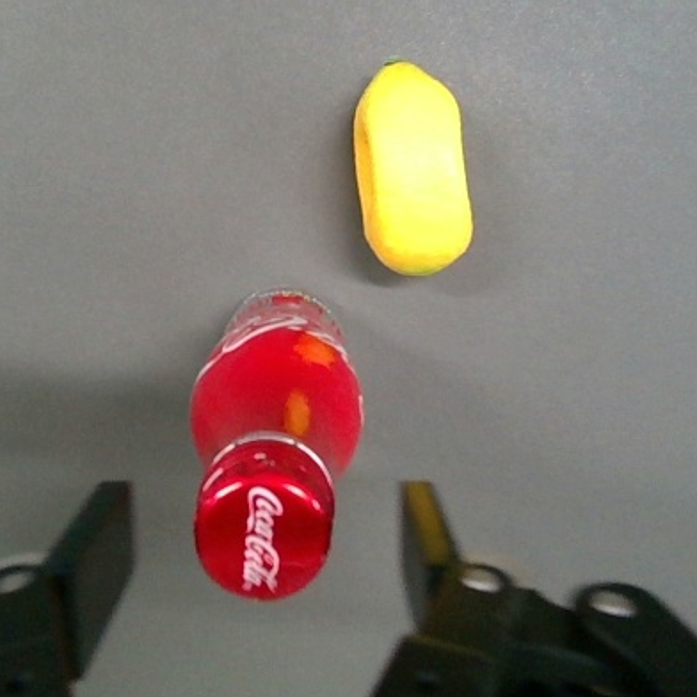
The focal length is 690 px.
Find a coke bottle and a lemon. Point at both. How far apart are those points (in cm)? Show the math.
Coke bottle: at (271, 436), depth ≈ 14.3 cm
Lemon: at (413, 169), depth ≈ 25.4 cm
Difference in the image plane ≈ 8.7 cm
Depth difference = 25.4 - 14.3 = 11.1 cm
Total distance = sqrt(difference in the image plane^2 + depth difference^2) = sqrt(8.7^2 + 11.1^2) = 14.1 cm
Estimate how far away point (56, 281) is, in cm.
30.6
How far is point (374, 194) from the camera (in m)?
0.264
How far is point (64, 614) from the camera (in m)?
0.113
